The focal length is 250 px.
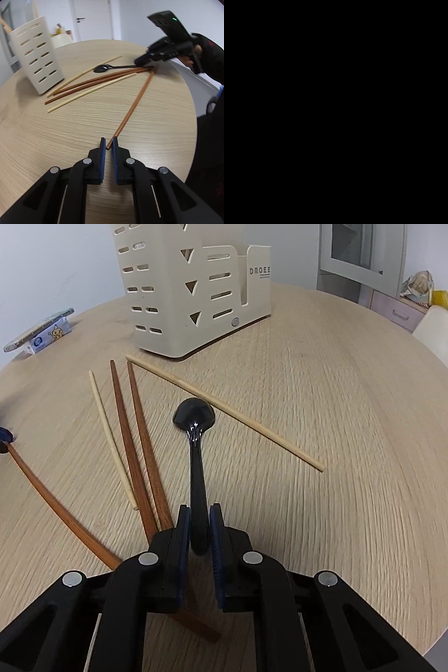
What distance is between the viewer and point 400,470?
0.148 m

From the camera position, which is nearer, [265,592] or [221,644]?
[265,592]

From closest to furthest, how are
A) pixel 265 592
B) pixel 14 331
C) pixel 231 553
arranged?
pixel 265 592, pixel 231 553, pixel 14 331

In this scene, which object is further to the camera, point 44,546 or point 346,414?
point 346,414

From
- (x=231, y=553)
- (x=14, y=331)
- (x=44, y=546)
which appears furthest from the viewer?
(x=14, y=331)

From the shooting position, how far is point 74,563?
0.109m

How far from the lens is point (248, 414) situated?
187mm

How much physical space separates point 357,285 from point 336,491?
6.328 feet

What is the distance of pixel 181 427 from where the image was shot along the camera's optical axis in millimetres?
174

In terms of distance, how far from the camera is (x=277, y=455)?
160mm

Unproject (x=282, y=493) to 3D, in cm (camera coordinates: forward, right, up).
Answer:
(14.1, 3.5, -2.7)

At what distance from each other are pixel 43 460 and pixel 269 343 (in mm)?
273

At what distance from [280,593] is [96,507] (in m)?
0.121

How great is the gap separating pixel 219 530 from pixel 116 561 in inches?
2.45

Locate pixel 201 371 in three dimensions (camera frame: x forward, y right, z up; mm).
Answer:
(233, -22, 76)

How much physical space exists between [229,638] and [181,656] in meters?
0.025

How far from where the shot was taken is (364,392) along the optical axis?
0.210m

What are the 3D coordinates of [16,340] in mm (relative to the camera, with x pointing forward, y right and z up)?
(299, -380, 209)

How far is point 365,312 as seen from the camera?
429 millimetres

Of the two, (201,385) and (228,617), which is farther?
(201,385)

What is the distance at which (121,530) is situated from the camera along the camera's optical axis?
0.125m

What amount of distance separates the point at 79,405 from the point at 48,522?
0.127 meters

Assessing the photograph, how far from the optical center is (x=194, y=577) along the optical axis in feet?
0.357
